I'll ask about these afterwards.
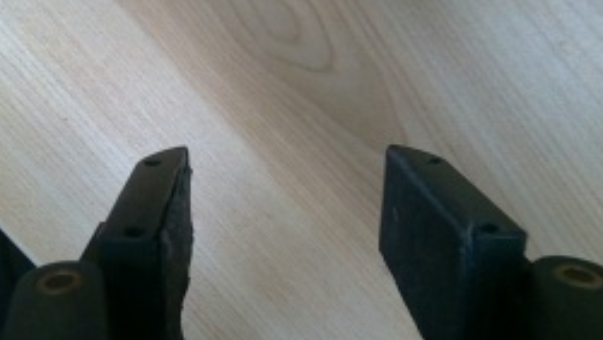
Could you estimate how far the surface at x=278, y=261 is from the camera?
175 mm
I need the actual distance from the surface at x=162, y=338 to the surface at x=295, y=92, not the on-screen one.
105 mm
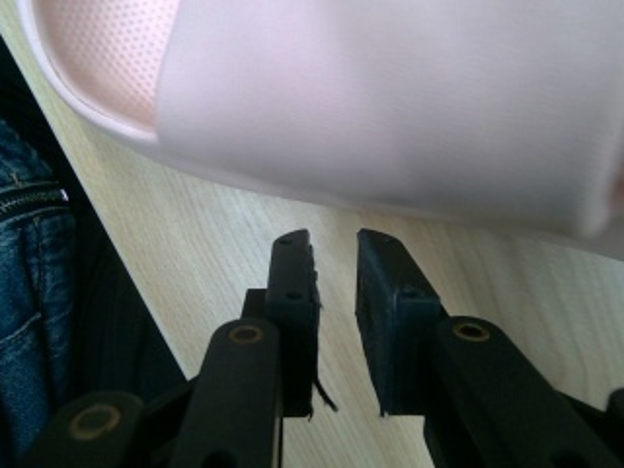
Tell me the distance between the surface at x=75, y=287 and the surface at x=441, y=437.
220 mm
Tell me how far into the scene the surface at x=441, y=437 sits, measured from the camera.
66 mm
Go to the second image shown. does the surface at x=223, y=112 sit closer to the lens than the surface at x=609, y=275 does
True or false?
true
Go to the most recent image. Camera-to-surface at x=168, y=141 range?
92 mm
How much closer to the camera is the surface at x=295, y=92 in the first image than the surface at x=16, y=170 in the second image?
56 mm
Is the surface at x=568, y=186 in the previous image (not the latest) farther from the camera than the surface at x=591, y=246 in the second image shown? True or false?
true
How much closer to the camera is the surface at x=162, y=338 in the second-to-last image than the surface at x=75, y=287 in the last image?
154 mm
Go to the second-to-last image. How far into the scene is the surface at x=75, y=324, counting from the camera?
60 mm
